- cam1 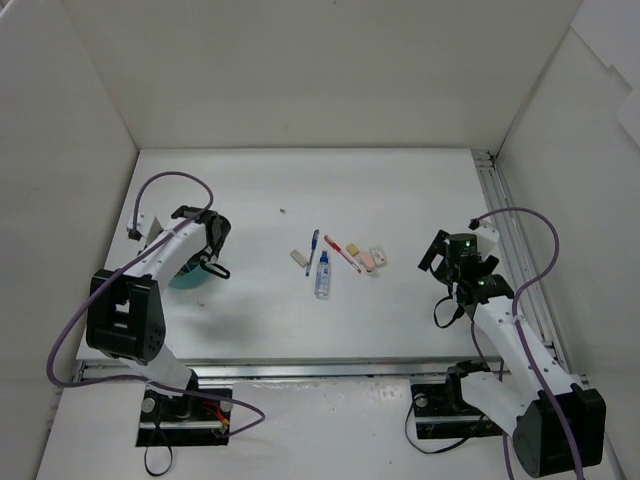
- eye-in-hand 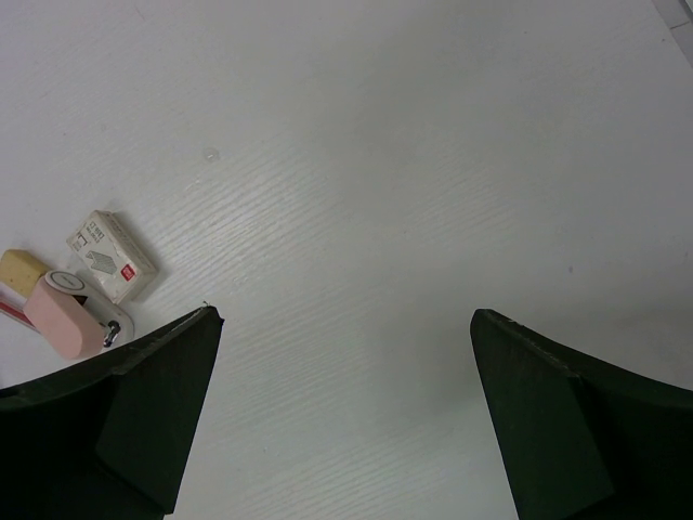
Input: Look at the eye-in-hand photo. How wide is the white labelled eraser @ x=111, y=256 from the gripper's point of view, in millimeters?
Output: 33 mm or so.
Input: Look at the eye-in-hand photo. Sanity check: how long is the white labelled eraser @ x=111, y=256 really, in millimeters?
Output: 57 mm end to end.
